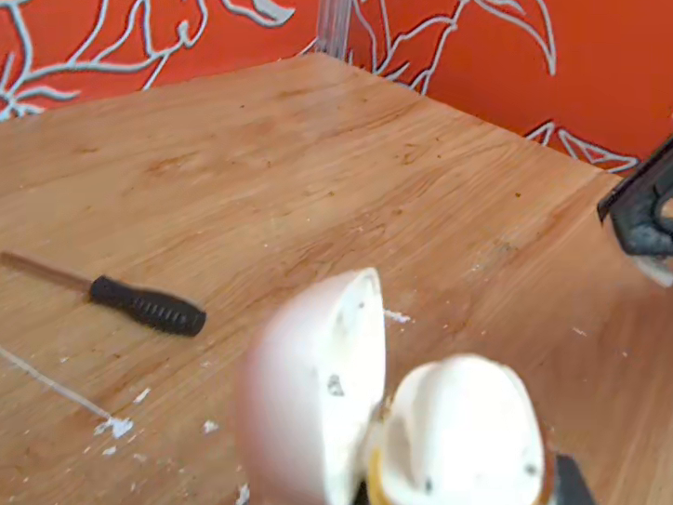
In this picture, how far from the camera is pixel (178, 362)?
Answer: 16.0 inches
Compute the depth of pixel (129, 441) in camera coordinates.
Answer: 14.3 inches
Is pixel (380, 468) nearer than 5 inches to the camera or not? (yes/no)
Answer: yes
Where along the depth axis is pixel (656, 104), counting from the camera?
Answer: 27.1 inches
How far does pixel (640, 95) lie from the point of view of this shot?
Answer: 27.4 inches
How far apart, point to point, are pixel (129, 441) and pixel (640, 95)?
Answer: 25.0 inches
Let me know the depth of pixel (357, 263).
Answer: 19.6 inches
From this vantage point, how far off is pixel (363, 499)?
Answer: 3.5 inches
